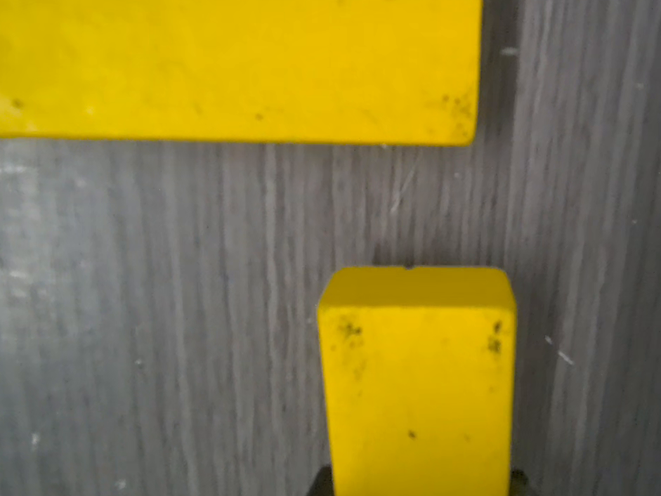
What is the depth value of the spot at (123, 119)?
7.3 cm
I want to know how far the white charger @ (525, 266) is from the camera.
can't see any white charger
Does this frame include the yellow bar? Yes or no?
yes
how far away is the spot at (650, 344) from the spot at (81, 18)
11.3 cm
